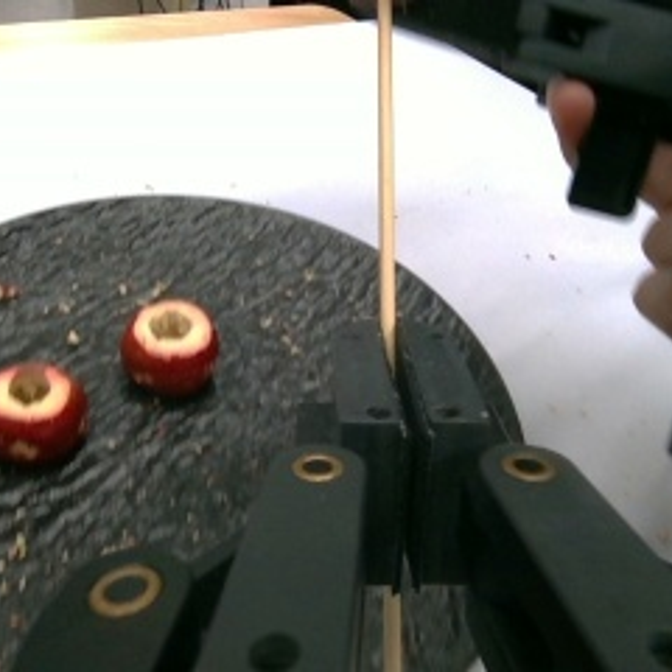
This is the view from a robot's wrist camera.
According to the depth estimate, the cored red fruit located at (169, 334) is 19.8 cm from the camera.
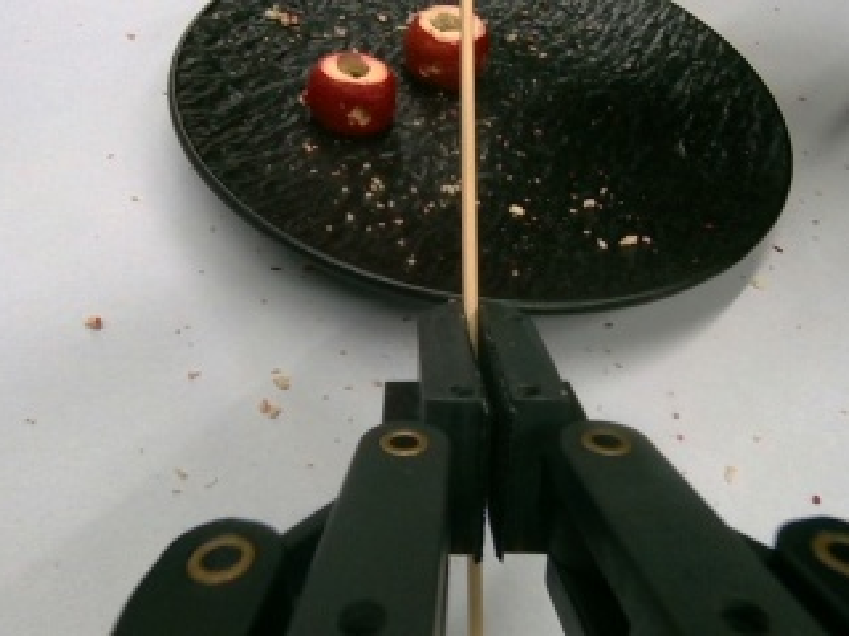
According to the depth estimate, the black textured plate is 20.1 cm from the camera.
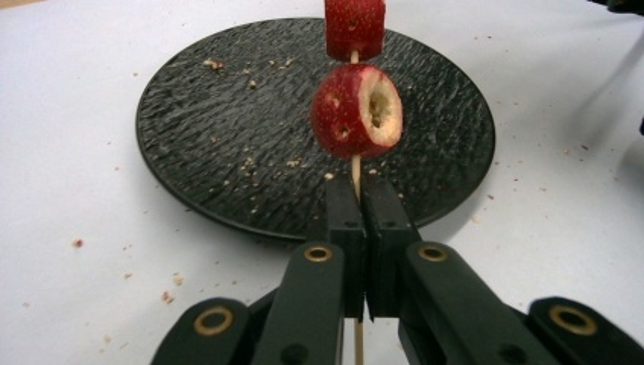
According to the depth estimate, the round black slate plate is 17.7 cm from the camera.
